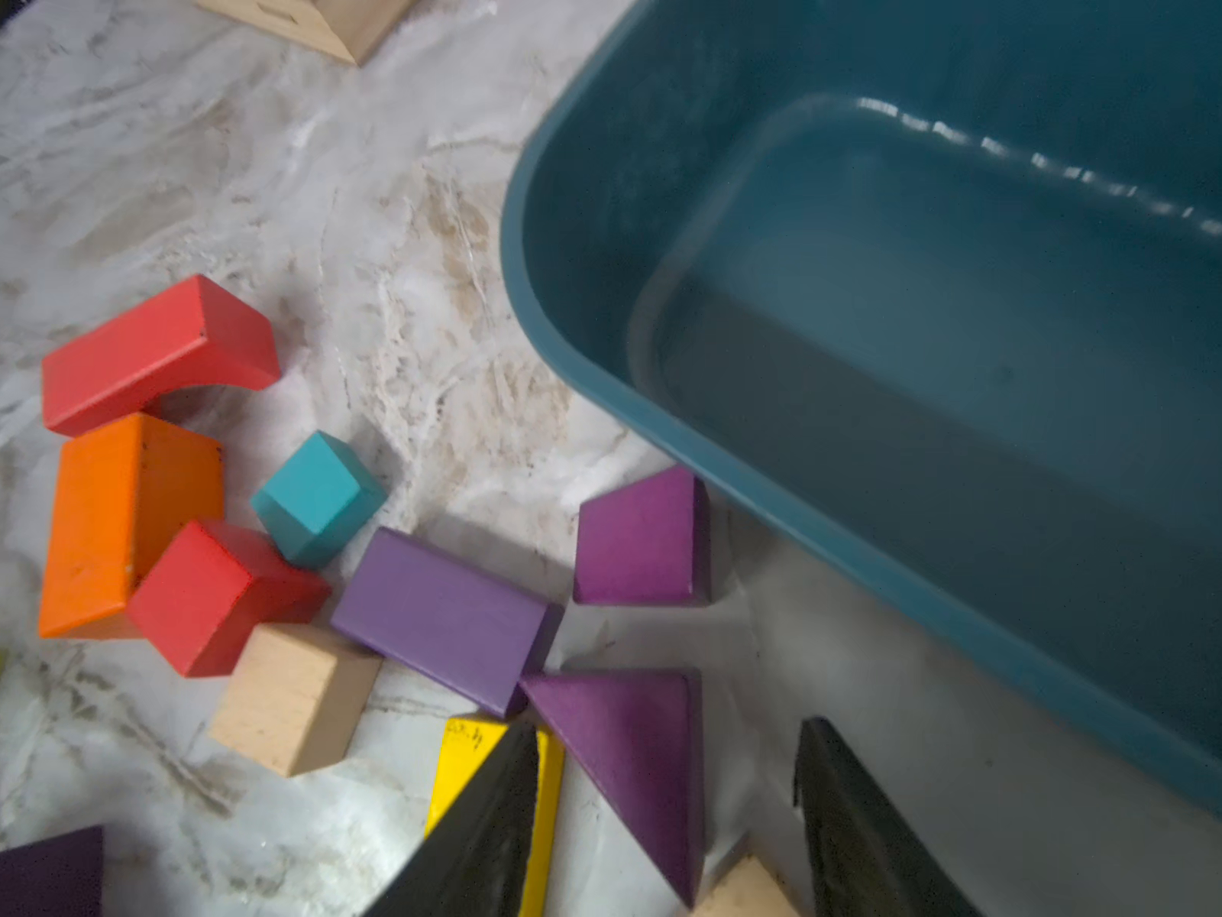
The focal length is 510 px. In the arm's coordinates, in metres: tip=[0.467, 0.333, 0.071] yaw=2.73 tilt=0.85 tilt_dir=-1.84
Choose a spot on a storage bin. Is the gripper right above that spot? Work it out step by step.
Storage bin: at (575, 260)
Going straight down, the gripper lands at: (687, 735)
Offset right in the picture: about -0.028 m
Offset up in the picture: about 0.110 m
Picture right, in the arm's axes = (cos(yaw), sin(yaw)) = (cos(2.73), sin(2.73)) = (-0.916, 0.400)
Picture up, in the arm's axes = (-sin(yaw), cos(yaw)) = (-0.400, -0.916)
Move = offset right * picture right + offset up * picture up = -0.028 * (-0.916, 0.400) + 0.110 * (-0.400, -0.916) = (-0.018, -0.112) m
Goal = tip + move = (0.467, 0.333) + (-0.018, -0.112) = (0.449, 0.221) m
Length of the move = sqrt((-0.018)^2 + (-0.112)^2) = 0.113 m
Lined up (within 0.02 m)? 0.113 >= 0.02, so no
